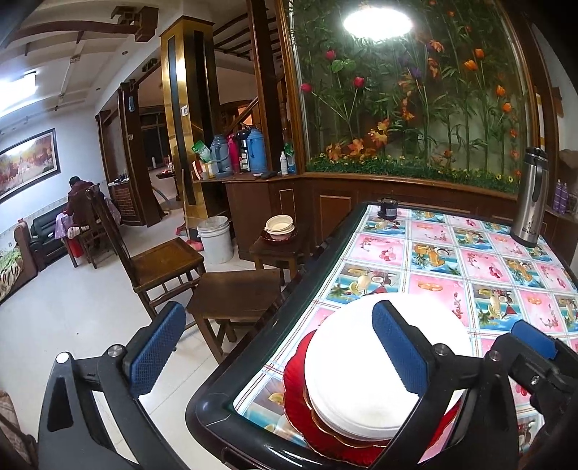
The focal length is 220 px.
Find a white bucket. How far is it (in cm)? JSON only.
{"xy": [213, 230], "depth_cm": 187.3}
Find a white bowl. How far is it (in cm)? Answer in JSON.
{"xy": [277, 224], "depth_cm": 118.0}
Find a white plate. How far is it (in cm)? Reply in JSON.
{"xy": [356, 389], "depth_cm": 14.1}
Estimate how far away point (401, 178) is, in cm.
122.5
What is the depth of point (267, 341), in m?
0.30
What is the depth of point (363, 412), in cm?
12.1
